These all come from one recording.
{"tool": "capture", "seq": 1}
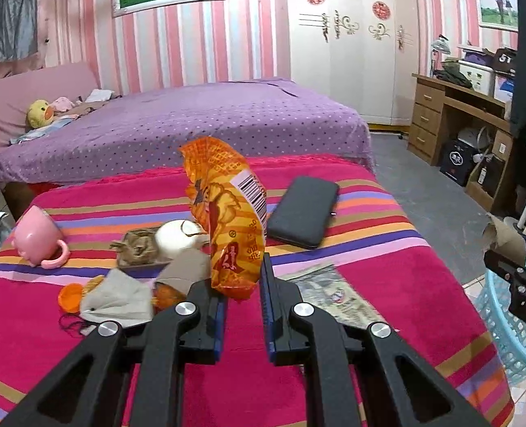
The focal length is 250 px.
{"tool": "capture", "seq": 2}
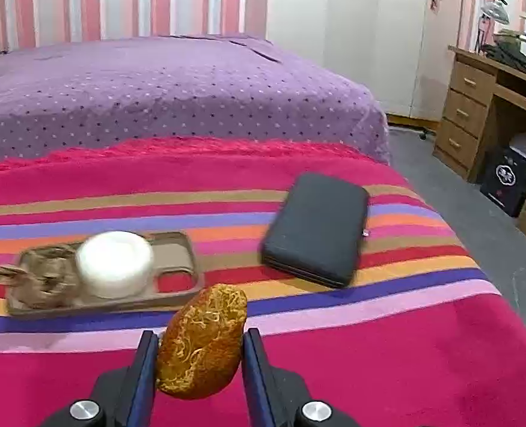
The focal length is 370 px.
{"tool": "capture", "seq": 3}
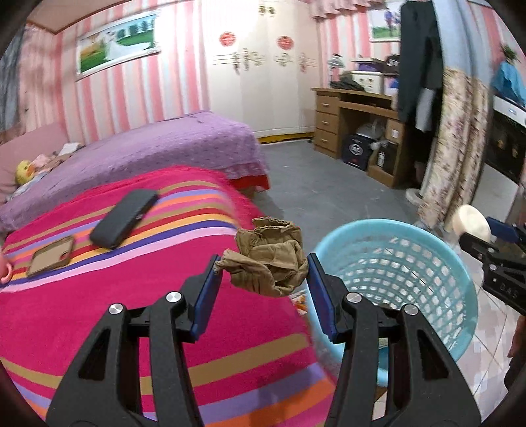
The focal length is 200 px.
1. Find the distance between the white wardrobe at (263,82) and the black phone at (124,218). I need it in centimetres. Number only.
243.7
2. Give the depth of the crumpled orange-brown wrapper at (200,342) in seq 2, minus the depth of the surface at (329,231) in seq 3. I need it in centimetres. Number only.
-94.3
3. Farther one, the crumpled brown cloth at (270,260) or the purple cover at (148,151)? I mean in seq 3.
purple cover
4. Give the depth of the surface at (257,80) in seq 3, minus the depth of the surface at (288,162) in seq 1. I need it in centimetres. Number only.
161.1
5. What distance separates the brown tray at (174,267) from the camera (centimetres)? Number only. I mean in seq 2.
27.9
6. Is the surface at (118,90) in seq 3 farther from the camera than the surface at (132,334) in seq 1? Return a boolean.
True
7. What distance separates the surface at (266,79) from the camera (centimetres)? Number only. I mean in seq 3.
213.3
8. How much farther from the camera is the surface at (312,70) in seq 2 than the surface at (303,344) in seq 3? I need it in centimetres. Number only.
111.0
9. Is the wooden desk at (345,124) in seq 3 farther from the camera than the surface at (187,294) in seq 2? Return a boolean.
True
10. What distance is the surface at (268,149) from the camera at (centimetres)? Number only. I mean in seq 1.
101.9
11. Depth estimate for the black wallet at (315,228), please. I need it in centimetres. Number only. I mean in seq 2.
32.2
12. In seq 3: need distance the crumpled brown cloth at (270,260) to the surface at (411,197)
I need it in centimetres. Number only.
156.9
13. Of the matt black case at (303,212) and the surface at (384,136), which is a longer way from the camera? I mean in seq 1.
surface at (384,136)
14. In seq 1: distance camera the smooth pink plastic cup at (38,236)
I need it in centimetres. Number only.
24.6
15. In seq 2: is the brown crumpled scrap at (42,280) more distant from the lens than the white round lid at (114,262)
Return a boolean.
False
